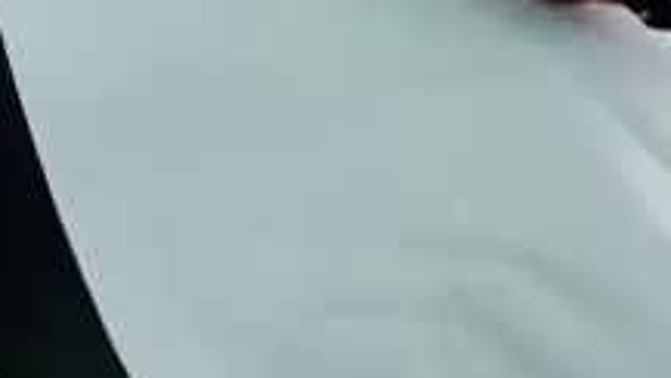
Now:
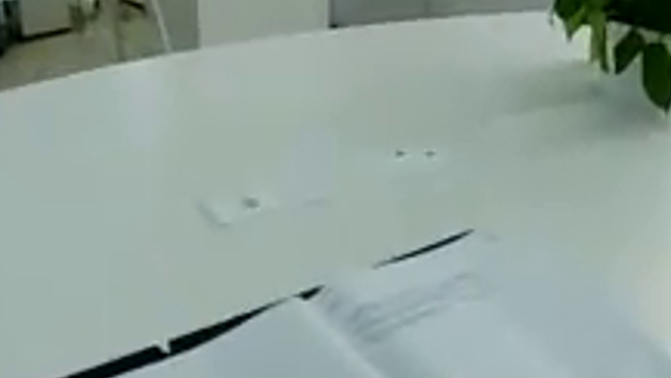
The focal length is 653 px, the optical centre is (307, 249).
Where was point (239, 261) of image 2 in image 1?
out of view
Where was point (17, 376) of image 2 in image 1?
out of view
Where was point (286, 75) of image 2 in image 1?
out of view
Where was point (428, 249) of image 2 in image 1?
out of view
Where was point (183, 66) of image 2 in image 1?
out of view
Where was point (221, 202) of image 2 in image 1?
out of view
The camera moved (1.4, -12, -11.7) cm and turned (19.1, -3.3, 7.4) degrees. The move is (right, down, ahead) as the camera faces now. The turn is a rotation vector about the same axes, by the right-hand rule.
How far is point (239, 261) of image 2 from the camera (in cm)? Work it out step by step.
Same point in image 1: out of view, so can't triangulate
Estimated depth: about 54.7 cm
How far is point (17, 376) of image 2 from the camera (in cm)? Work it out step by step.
Same point in image 1: out of view, so can't triangulate
Estimated depth: about 42.2 cm
